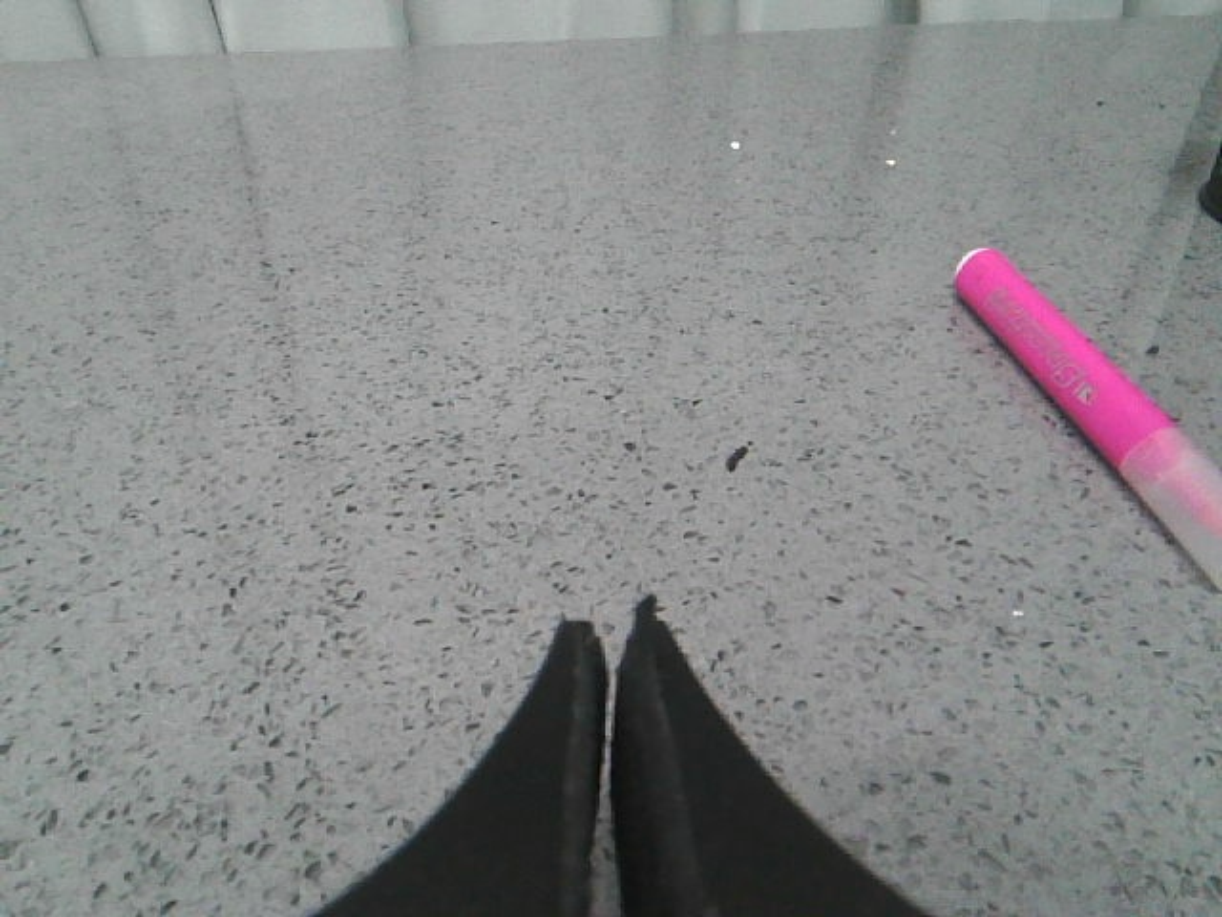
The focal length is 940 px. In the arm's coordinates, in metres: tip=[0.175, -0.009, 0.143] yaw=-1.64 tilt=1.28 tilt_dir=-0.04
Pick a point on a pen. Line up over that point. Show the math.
Pen: at (1089, 392)
Going straight down, the gripper lands at: (628, 867)
Offset right in the image ≈ 0.112 m
Offset up in the image ≈ 0.111 m
Image right, in the arm's axes = (cos(yaw), sin(yaw)) = (cos(-1.64), sin(-1.64)) = (-0.069, -0.998)
Image up, in the arm's axes = (-sin(yaw), cos(yaw)) = (0.998, -0.069)
Move = offset right · image right + offset up · image up = 0.112 · (-0.069, -0.998) + 0.111 · (0.998, -0.069) = (0.103, -0.119) m
Goal = tip + move = (0.175, -0.009) + (0.103, -0.119) = (0.278, -0.128) m
Length of the move = √(0.103² + (-0.119)²) = 0.157 m
Lined up to begin with (within 0.02 m)? 0.157 ≥ 0.02, so no
